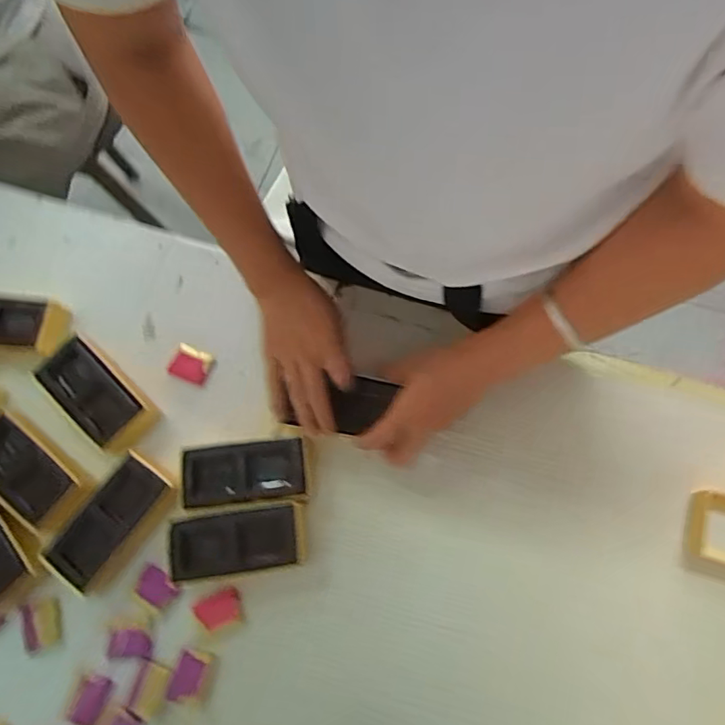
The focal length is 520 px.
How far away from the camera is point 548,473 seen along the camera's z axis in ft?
1.641

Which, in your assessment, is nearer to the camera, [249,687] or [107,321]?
[249,687]

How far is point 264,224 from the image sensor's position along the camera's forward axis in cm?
44.6

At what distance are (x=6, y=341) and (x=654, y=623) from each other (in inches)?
27.14

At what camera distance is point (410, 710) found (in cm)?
44.0

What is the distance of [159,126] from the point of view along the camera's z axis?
0.403m

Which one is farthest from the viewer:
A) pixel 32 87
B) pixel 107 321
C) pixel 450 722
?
pixel 32 87

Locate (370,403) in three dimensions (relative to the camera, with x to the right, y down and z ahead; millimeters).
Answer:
(9, 36, 470)

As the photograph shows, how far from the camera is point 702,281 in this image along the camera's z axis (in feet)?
0.945

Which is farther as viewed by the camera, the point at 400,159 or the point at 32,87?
the point at 32,87

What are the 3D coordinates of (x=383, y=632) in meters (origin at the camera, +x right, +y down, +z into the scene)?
(0.022, 0.241, 0.463)

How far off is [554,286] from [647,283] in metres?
0.064

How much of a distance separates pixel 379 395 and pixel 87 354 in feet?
0.960

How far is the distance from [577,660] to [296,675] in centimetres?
25.2

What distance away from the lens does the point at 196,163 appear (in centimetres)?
41.0

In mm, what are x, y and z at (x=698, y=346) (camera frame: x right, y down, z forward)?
(822, -41, 1179)

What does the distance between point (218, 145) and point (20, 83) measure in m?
0.727

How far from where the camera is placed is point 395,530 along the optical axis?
488mm

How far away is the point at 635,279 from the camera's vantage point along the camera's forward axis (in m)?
0.309

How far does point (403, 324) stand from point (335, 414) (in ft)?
0.427

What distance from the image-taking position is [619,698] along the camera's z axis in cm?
43.3

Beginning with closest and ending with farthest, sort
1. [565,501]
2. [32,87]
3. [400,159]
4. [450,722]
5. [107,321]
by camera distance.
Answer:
1. [400,159]
2. [450,722]
3. [565,501]
4. [107,321]
5. [32,87]

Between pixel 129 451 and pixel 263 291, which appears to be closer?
pixel 263 291
